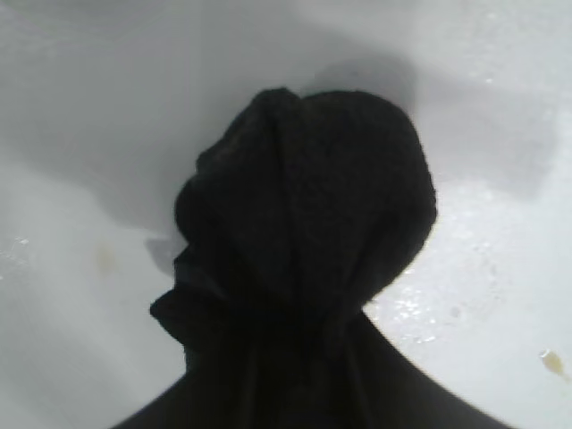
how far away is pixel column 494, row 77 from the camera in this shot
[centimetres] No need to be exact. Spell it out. twelve centimetres
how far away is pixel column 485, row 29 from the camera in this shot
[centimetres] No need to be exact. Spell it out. eleven centimetres
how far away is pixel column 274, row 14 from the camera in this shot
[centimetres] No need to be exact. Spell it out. eleven centimetres
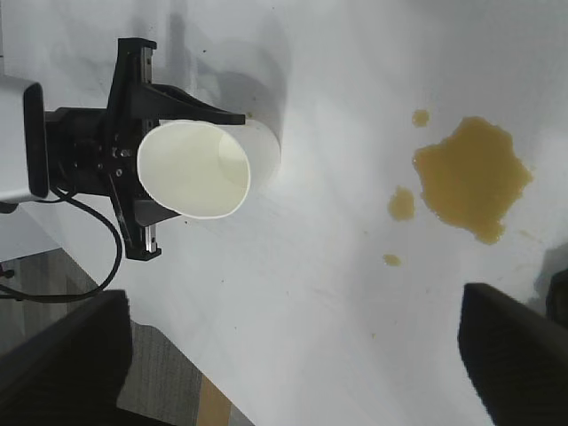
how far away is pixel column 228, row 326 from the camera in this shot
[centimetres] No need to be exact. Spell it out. thirty-nine centimetres
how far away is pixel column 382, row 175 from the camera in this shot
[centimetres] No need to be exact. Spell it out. twenty-seven centimetres
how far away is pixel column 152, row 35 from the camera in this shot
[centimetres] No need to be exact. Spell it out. thirty-nine centimetres
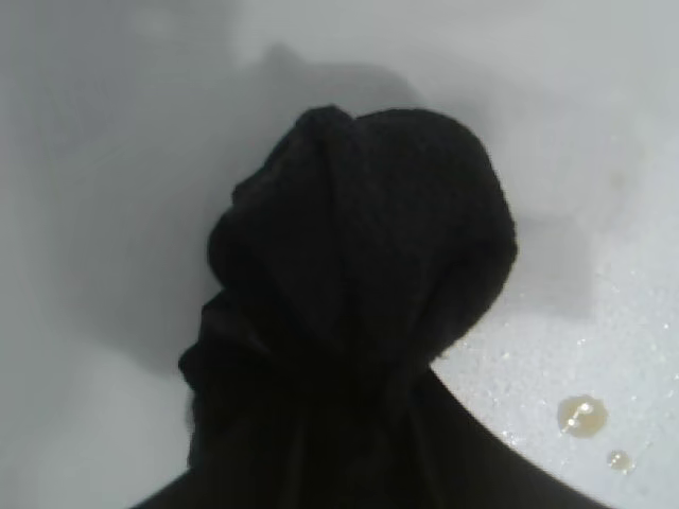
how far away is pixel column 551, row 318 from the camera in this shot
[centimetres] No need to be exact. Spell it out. fourteen centimetres
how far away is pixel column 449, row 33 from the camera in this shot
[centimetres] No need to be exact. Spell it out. thirteen centimetres
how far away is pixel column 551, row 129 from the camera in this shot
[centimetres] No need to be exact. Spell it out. fourteen centimetres
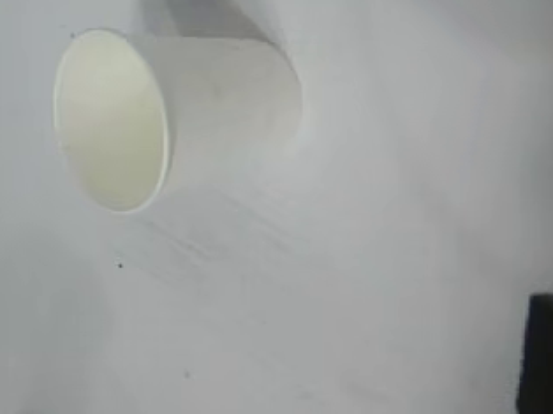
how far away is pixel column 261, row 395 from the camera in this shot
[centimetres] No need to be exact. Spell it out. thirty-nine centimetres
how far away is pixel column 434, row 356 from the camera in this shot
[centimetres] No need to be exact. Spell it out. thirty-three centimetres
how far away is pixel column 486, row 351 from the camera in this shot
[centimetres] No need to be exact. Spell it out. thirty-one centimetres
